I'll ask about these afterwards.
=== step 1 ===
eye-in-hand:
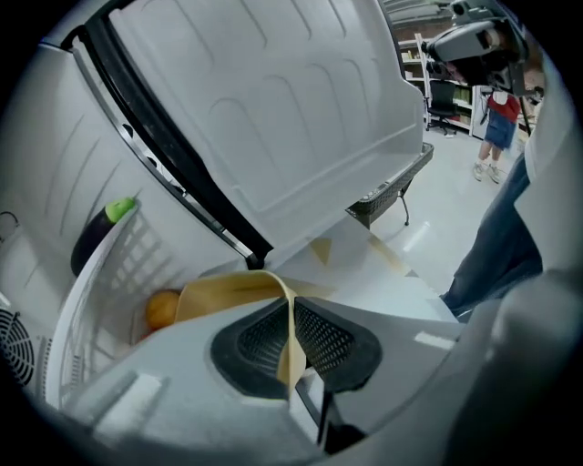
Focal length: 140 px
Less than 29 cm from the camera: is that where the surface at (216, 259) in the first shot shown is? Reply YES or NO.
YES

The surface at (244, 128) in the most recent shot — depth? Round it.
13 cm

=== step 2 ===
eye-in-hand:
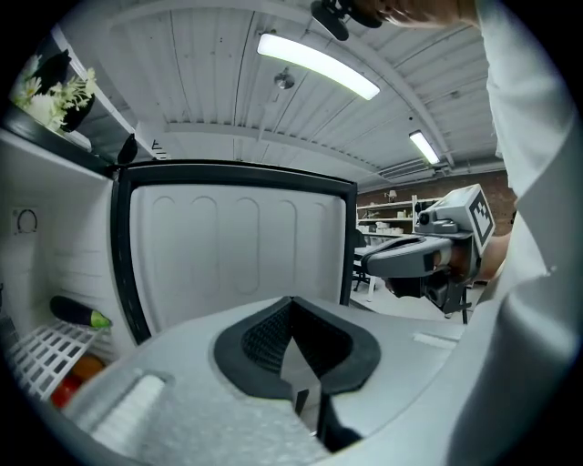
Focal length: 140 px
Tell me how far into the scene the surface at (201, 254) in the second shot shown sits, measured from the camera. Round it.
17 cm

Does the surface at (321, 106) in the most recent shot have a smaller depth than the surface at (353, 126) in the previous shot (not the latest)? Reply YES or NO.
NO

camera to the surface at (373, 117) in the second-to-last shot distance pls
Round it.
17 cm

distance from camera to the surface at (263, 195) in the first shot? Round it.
19 cm

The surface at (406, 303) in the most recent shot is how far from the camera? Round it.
168 cm

